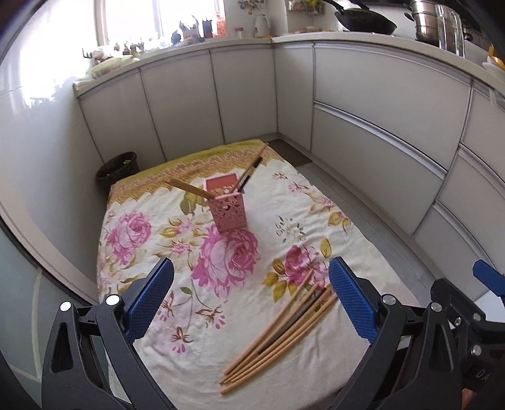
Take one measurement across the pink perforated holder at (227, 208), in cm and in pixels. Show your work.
Physical size ≈ 11.8 cm
Edges: (219, 176), (231, 229)
Size in the image = √((231 − 219)² + (229 − 176)²) = 54 px
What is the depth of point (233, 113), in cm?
114.1
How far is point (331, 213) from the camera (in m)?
0.435
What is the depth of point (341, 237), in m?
0.381
